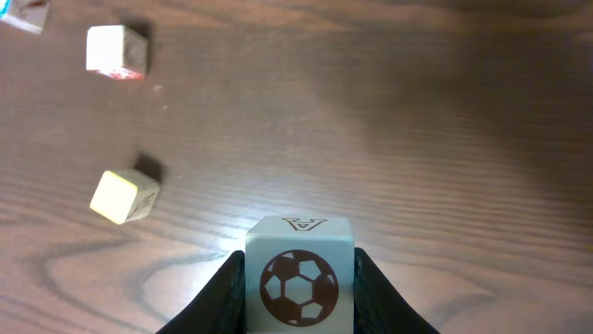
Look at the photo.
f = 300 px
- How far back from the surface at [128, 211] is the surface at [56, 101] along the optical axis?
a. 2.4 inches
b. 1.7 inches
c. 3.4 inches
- b.
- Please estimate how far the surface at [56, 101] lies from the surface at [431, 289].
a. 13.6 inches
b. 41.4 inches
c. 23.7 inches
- a.
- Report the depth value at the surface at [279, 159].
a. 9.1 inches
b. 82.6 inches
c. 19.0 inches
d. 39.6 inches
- a.
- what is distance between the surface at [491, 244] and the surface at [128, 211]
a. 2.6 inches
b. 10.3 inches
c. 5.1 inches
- b.
